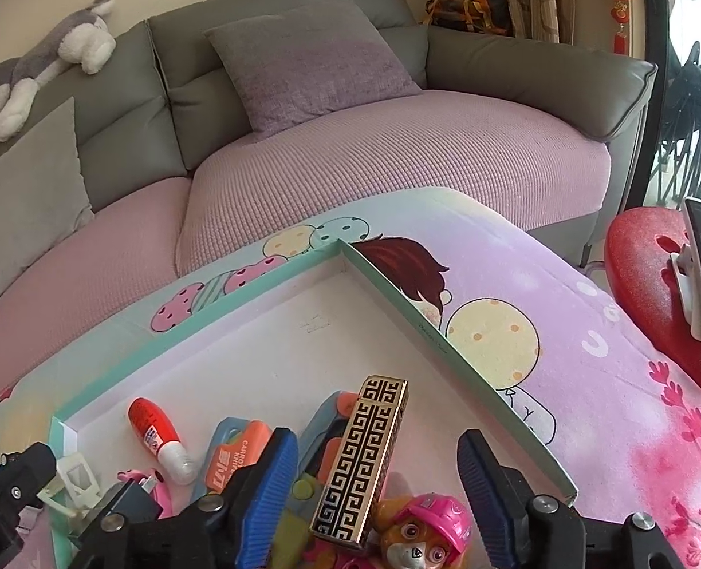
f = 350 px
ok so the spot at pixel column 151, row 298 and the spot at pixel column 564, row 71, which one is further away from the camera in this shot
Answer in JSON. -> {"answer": "spot at pixel column 564, row 71"}
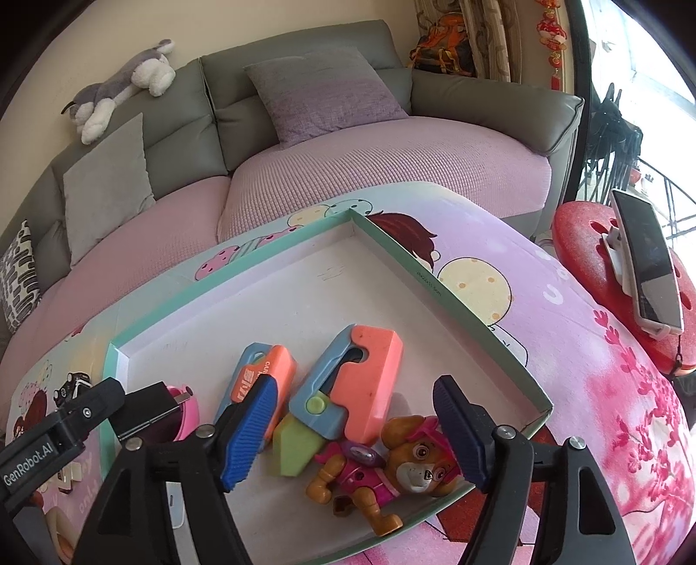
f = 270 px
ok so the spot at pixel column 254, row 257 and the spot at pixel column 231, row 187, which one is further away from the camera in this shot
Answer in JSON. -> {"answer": "spot at pixel column 231, row 187"}
